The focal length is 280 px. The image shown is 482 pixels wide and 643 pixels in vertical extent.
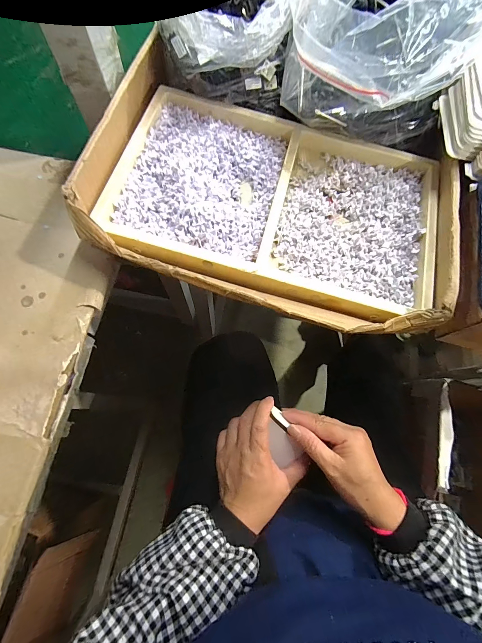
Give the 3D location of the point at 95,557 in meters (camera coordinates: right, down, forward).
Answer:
(-0.371, 0.601, 0.712)

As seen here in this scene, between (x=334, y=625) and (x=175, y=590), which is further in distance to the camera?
(x=175, y=590)

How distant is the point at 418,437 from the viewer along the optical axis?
0.710 m

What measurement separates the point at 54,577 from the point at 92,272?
69.0 cm

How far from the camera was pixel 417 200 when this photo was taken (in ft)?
0.996

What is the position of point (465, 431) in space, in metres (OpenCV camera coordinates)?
(0.658, 0.323, 0.816)

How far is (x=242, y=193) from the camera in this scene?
30.1 centimetres

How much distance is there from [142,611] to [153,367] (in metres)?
0.813

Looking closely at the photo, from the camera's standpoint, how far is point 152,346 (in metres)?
1.018

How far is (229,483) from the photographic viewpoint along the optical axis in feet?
1.026

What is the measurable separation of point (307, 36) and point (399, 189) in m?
0.162

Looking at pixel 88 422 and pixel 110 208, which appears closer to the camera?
pixel 110 208

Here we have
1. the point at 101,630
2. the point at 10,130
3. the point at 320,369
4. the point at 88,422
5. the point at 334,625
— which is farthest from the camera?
the point at 320,369

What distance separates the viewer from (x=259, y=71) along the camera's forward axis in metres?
0.290

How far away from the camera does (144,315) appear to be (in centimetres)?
100.4

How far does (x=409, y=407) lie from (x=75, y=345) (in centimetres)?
78.7

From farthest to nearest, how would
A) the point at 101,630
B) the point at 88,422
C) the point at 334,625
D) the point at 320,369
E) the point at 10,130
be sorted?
the point at 320,369 → the point at 88,422 → the point at 10,130 → the point at 101,630 → the point at 334,625

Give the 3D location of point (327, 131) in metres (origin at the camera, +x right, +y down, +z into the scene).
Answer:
(0.094, -0.208, 0.305)

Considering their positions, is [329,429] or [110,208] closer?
[110,208]

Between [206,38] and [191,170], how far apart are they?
0.105 meters

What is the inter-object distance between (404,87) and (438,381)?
62.0 cm

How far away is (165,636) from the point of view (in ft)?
0.770

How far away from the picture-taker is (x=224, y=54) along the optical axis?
25.2 centimetres
